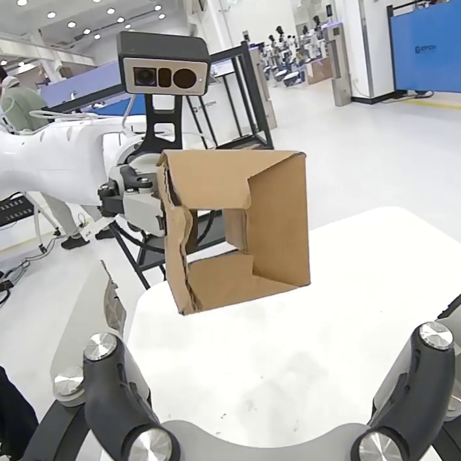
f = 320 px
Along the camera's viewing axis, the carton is 17.8 centimetres out.
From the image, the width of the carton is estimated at 7.9 centimetres.
